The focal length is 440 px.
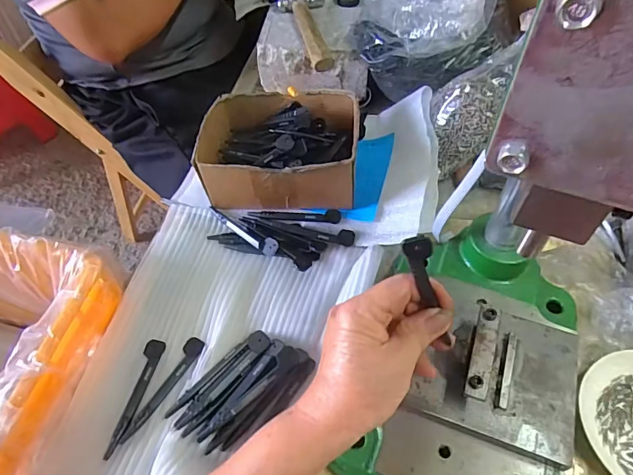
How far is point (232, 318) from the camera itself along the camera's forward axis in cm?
40.7

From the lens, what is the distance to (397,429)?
12.62 inches

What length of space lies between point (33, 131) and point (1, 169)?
13.6 centimetres

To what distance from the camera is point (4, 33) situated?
4.238 feet

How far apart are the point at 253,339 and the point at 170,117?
452 mm

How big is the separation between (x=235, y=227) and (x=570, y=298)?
32.3cm

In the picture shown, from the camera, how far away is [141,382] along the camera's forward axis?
0.38 metres

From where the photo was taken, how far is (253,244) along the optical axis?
1.467 feet

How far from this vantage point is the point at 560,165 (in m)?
0.16

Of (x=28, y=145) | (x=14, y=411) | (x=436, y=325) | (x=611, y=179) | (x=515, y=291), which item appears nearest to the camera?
(x=611, y=179)

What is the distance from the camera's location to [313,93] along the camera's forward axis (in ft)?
1.62

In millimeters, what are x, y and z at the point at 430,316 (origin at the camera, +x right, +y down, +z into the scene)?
(71, 49, 278)

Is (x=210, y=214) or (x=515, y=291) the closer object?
(x=515, y=291)

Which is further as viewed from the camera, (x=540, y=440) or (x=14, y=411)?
(x=14, y=411)

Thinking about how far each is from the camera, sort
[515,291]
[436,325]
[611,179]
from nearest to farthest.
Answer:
[611,179] < [436,325] < [515,291]

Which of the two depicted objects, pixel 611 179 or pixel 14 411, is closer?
pixel 611 179

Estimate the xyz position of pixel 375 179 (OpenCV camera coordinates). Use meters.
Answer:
(0.065, -0.065, 0.491)

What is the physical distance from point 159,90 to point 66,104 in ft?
0.59

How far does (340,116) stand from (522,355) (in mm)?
312

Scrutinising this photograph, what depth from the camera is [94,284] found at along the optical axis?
40.0 cm

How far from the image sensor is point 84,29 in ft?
1.75

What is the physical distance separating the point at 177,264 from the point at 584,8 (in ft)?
1.31

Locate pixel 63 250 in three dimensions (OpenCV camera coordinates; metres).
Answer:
(-0.236, 0.012, 0.414)
